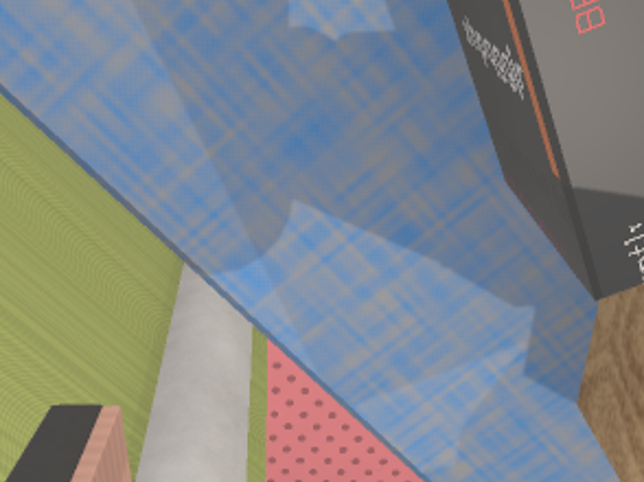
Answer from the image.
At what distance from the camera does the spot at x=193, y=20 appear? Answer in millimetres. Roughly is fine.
113
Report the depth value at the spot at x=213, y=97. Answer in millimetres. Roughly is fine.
118
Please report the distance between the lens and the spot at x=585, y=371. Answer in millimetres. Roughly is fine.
141
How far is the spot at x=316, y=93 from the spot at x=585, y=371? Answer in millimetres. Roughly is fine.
70
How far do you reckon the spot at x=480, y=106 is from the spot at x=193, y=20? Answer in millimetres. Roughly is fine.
44
